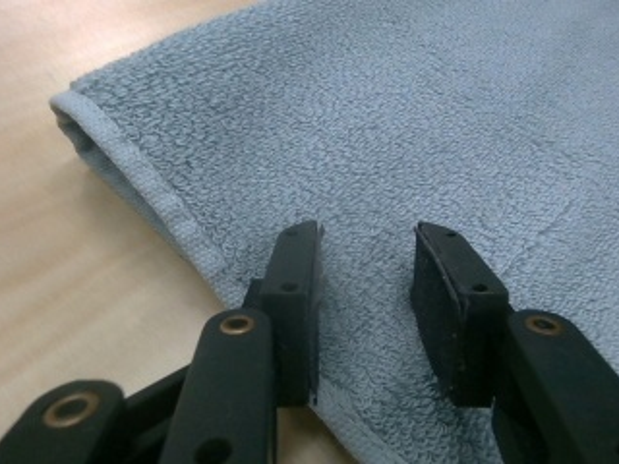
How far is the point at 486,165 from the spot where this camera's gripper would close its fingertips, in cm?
6.2

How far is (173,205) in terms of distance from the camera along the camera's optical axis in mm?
93

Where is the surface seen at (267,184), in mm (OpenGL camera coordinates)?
(-11, 13, -113)

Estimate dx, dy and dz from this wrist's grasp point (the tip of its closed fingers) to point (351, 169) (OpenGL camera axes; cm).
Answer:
(-0.2, 2.5, -1.3)

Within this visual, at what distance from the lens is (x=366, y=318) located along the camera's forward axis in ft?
0.314

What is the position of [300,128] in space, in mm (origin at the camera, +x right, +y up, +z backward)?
(-3, 32, -129)

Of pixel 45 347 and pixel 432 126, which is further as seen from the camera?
pixel 432 126

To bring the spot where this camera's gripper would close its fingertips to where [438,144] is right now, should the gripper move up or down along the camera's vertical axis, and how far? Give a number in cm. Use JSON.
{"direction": "up", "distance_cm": 3.7}

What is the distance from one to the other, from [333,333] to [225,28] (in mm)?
98

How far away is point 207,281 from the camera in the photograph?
0.299 feet

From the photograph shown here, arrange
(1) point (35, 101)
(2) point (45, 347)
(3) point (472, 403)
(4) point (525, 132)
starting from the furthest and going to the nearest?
1. (4) point (525, 132)
2. (1) point (35, 101)
3. (2) point (45, 347)
4. (3) point (472, 403)

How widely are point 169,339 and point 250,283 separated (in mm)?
32

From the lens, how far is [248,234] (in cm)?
10.1

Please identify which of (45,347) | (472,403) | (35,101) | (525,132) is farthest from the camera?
(525,132)

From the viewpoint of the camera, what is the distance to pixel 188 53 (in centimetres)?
11.9

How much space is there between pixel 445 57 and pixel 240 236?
0.410 ft

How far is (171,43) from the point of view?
0.385 feet

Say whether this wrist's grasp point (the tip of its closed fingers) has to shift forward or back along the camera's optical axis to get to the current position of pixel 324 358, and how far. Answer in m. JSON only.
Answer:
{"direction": "back", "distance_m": 0.022}

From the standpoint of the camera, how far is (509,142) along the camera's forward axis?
153mm

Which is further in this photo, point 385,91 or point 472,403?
point 385,91

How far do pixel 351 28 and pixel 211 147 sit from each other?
8.8 cm

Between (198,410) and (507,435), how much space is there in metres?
0.051

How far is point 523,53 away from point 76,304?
19.9cm

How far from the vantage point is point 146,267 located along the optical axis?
0.113 meters

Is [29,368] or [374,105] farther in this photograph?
[374,105]

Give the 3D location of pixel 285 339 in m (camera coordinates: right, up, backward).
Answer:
(-0.004, -0.018, -0.072)

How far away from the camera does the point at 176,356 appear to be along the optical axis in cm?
10.2
